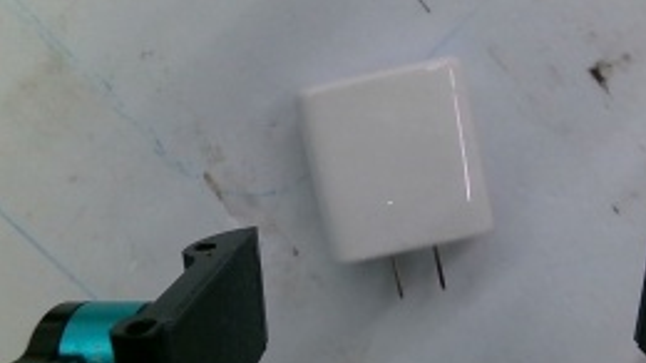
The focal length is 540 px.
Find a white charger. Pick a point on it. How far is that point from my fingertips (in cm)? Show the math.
Where the fingertips would meet: at (453, 265), depth ≈ 11.2 cm
White charger: at (388, 125), depth ≈ 14.8 cm
Forward = object depth − fingertip depth = 14.8 − 11.2 = 3.6 cm
Right of the fingertips ≈ -1.4 cm
Down from the fingertips ≈ -3.8 cm
Total distance = √(forward² + right² + down²) = √(3.6² + (-1.4)² + (-3.8)²) = 5.4 cm
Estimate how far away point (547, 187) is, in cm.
17.2
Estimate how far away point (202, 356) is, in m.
0.081
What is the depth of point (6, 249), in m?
0.174
